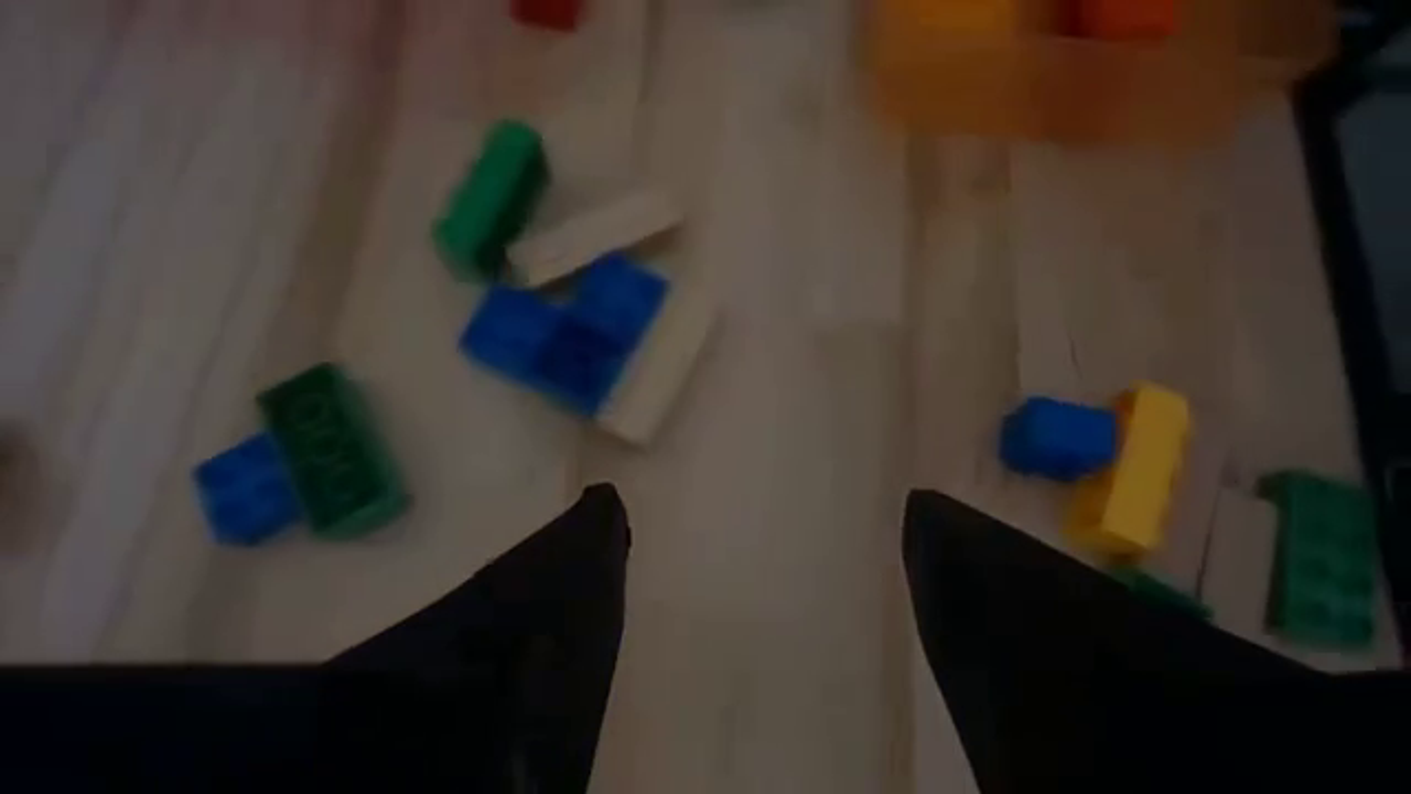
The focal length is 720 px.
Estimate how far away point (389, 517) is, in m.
0.274
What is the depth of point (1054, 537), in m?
0.289
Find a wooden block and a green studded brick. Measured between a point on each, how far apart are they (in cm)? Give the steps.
Wooden block: pixel (640, 217), depth ≈ 31.1 cm
Green studded brick: pixel (1319, 609), depth ≈ 26.4 cm
Offset in the image plane ≈ 30.3 cm
Depth offset = 31.1 - 26.4 = 4.7 cm
Distance = √(offset in the image plane² + depth offset²) = √(30.3² + 4.7²) = 30.7 cm
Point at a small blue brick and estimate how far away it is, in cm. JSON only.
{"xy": [1054, 433], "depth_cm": 27.0}
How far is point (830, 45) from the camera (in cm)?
36.3
